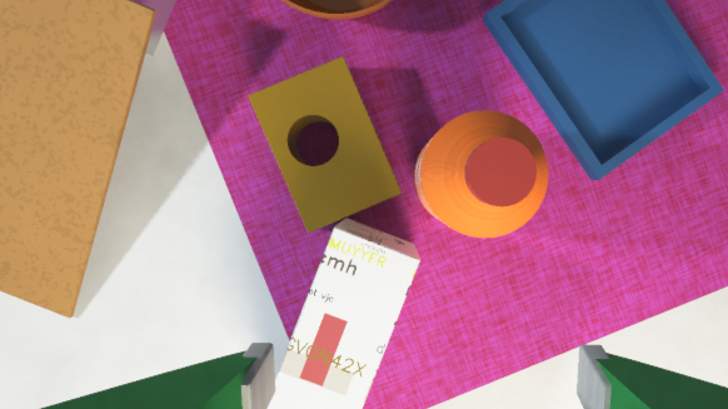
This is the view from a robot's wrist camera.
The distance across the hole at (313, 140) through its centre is 0.031 meters.
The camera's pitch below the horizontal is 87 degrees.
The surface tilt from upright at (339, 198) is 90 degrees.
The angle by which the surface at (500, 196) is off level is 0 degrees.
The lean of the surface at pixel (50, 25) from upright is 74 degrees.
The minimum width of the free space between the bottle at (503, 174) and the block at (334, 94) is 0.010 meters.
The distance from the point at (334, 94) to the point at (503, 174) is 0.147 meters.
